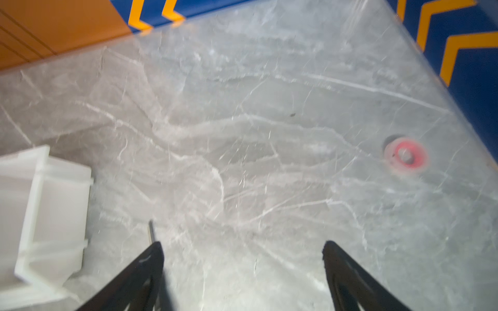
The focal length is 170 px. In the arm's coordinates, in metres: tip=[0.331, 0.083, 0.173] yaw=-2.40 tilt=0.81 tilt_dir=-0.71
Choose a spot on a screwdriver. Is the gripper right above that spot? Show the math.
Screwdriver: pixel (152, 228)
Going straight down, the gripper lands at: (260, 233)
Gap right in the picture ≈ -0.163 m
Gap up in the picture ≈ 0.003 m
Picture right, in the arm's axes = (cos(yaw), sin(yaw)) = (cos(-2.40), sin(-2.40)) = (-0.737, -0.675)
Picture up, in the arm's axes = (-sin(yaw), cos(yaw)) = (0.675, -0.737)
Move = gap right × picture right + gap up × picture up = -0.163 × (-0.737, -0.675) + 0.003 × (0.675, -0.737) = (0.122, 0.108) m
Goal = tip + move = (0.331, 0.083) + (0.122, 0.108) = (0.453, 0.191) m
Distance to move = √(0.122² + 0.108²) = 0.163 m
Lined up (within 0.02 m)? 0.163 ≥ 0.02, so no
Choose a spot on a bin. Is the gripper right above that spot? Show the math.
Bin: pixel (61, 188)
Going straight down, the gripper lands at: (260, 233)
Gap right in the picture ≈ -0.281 m
Gap up in the picture ≈ 0.054 m
Picture right, in the arm's axes = (cos(yaw), sin(yaw)) = (cos(-2.40), sin(-2.40)) = (-0.737, -0.675)
Picture up, in the arm's axes = (-sin(yaw), cos(yaw)) = (0.675, -0.737)
Move = gap right × picture right + gap up × picture up = -0.281 × (-0.737, -0.675) + 0.054 × (0.675, -0.737) = (0.244, 0.150) m
Goal = tip + move = (0.331, 0.083) + (0.244, 0.150) = (0.575, 0.233) m
Distance to move = √(0.244² + 0.150²) = 0.286 m
Lined up (within 0.02 m)? 0.286 ≥ 0.02, so no
